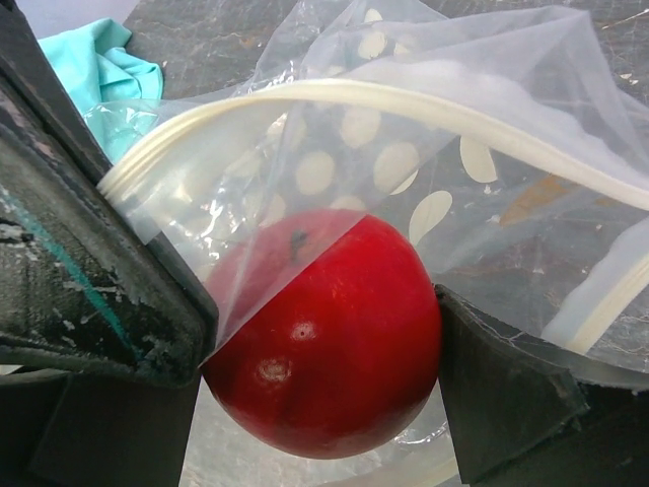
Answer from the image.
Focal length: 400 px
Q1. depth from camera for the red apple near (334, 346)
Measure in millimeters.
A1. roughly 96 mm

Q2. Sideways distance, fingertips to the red apple near (334, 346)? Measure in millimeters.
A2. 4 mm to the right

